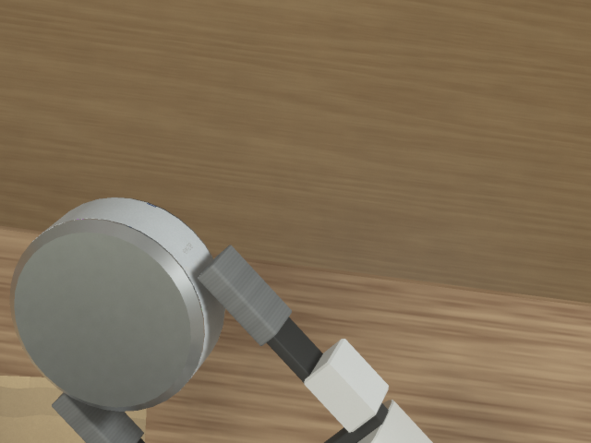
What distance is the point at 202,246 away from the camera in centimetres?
59.9

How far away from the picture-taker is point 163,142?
1661 millimetres

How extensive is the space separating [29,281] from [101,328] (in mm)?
35

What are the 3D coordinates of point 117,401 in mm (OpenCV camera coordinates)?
(-73, 74, 603)

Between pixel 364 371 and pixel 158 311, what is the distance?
0.283ft

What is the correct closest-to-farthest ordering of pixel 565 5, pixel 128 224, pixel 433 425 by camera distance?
1. pixel 128 224
2. pixel 433 425
3. pixel 565 5

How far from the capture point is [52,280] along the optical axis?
592 millimetres

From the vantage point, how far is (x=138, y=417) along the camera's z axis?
703 mm

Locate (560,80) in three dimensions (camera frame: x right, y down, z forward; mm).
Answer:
(305, -162, 1693)

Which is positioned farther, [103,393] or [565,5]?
[565,5]

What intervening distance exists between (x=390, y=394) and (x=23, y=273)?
0.669 feet

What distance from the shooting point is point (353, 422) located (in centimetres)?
58.2

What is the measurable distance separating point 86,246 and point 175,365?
59 mm

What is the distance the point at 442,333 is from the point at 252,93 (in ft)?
3.235

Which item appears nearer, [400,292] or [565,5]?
[400,292]

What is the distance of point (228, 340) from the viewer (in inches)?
27.97

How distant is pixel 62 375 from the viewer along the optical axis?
606 millimetres

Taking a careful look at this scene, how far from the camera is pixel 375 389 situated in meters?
0.589

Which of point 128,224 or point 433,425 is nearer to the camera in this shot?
point 128,224

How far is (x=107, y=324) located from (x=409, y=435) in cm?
13.0

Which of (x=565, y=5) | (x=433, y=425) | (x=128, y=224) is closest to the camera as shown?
(x=128, y=224)

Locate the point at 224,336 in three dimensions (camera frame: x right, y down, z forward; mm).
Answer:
(-34, 56, 711)

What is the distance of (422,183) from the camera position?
5.472ft
